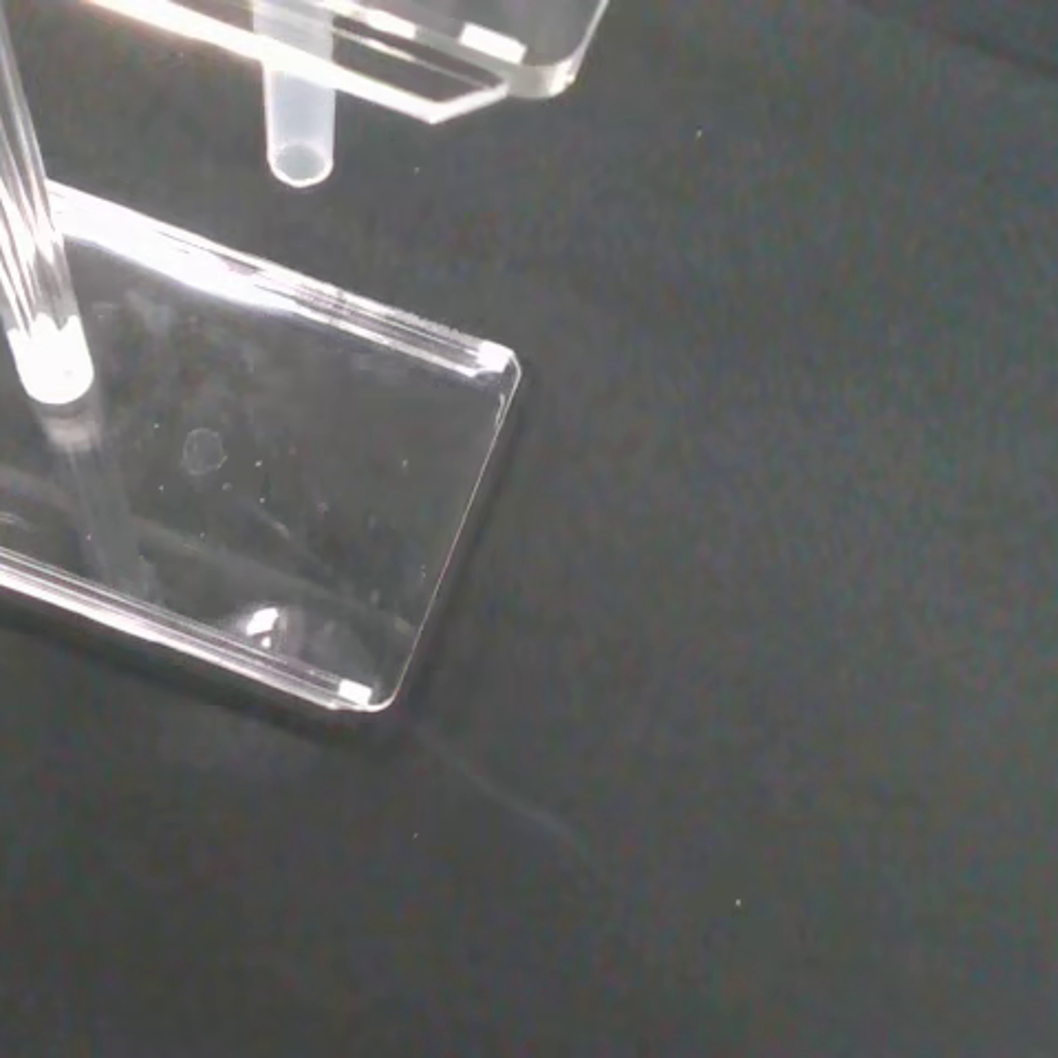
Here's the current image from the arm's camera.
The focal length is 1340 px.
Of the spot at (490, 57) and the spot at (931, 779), the spot at (490, 57) is higher.
